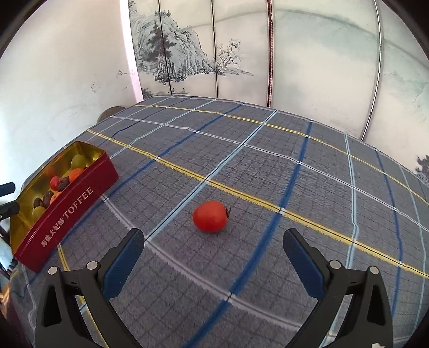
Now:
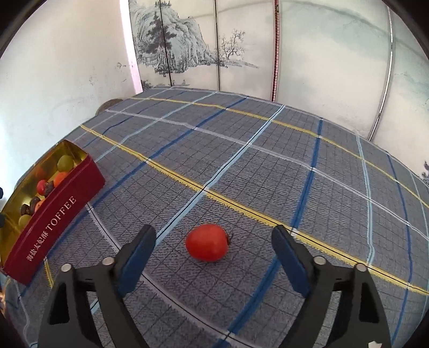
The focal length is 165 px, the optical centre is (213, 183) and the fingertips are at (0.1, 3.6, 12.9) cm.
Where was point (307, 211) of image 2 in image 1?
[293, 195]
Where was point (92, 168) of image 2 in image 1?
[108, 164]
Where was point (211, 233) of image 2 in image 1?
[213, 209]
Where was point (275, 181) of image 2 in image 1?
[266, 172]
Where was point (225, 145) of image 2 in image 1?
[223, 145]
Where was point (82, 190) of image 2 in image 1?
[97, 184]
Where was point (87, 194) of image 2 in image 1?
[102, 187]
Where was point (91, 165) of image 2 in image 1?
[107, 161]
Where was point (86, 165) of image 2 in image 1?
[102, 162]
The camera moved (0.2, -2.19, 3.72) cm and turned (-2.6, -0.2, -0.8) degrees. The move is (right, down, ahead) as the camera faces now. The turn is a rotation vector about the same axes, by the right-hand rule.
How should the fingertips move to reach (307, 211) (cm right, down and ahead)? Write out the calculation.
Same point in image 1: (293, 195)
Lens distortion: too large to triangulate
Depth: about 15.5 cm
Right of the camera: about 10.0 cm
Down from the camera: about 3.0 cm
Offset = (right, down, depth) - fingertips = (10.0, 3.0, 15.5) - (0.1, 3.6, 12.9) = (9.9, -0.6, 2.6) cm
Would the fingertips close on that exact spot? no
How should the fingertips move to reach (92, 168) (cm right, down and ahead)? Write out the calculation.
Same point in image 1: (108, 164)
Lens distortion: too large to triangulate
Depth: about 17.4 cm
Right of the camera: about -15.8 cm
Down from the camera: about -2.0 cm
Offset = (right, down, depth) - fingertips = (-15.8, -2.0, 17.4) - (0.1, 3.6, 12.9) = (-15.9, -5.6, 4.5) cm
Would the fingertips close on that exact spot? no
